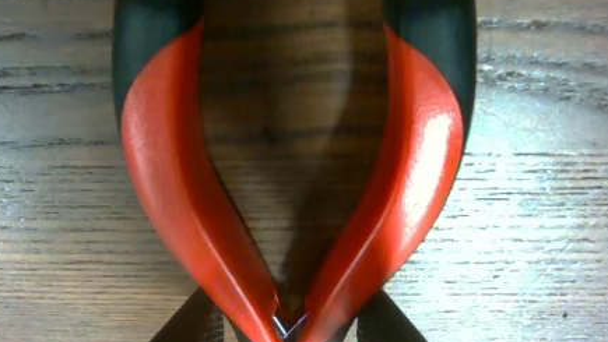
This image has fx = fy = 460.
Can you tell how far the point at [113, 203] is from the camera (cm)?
8.7 centimeters
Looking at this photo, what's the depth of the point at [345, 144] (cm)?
7.9 centimeters
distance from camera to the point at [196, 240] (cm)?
7.3 centimeters
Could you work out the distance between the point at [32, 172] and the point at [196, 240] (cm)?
3.6 centimeters
